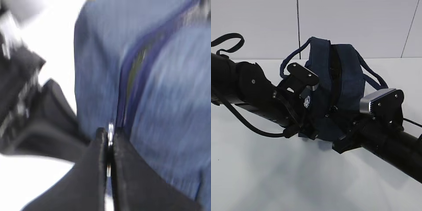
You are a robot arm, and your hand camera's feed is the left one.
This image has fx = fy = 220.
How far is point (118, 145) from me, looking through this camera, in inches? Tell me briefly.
About 3.8 inches from the camera.
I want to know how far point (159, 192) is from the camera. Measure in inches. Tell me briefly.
Maybe 2.5 inches.
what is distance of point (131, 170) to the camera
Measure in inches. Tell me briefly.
3.1 inches or so.
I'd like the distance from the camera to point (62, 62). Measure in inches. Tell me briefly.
About 21.9 inches from the camera.
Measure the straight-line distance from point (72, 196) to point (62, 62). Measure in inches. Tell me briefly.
Around 20.5 inches, point to point.
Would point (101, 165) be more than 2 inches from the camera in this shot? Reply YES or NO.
YES.
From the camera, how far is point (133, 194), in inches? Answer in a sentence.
I'd estimate 2.5 inches.
